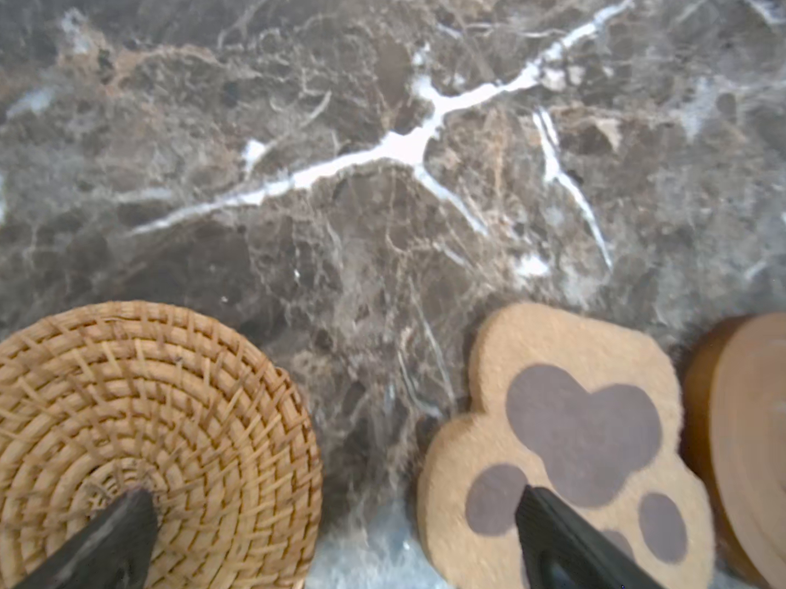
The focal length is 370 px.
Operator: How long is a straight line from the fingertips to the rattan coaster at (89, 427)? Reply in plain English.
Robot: From the end effector fingertips to the rattan coaster at (89, 427) it is 0.069 meters.
